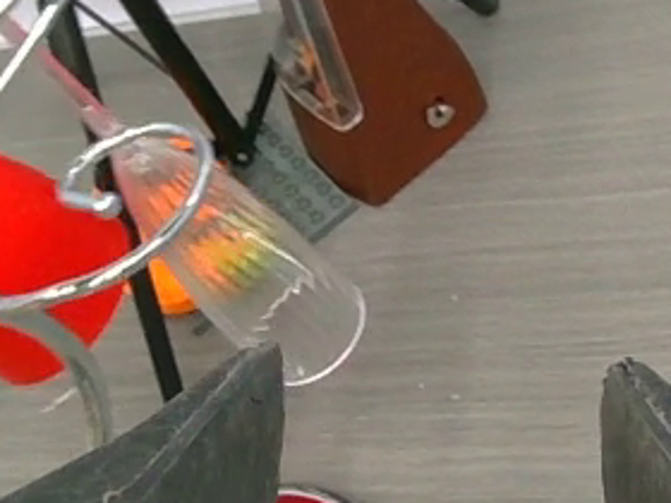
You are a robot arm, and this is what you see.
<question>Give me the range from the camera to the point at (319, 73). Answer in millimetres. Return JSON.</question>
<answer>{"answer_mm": 610}</answer>
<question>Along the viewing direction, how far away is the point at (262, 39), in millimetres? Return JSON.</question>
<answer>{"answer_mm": 802}</answer>
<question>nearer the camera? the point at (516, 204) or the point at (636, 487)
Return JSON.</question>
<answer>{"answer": "point at (636, 487)"}</answer>
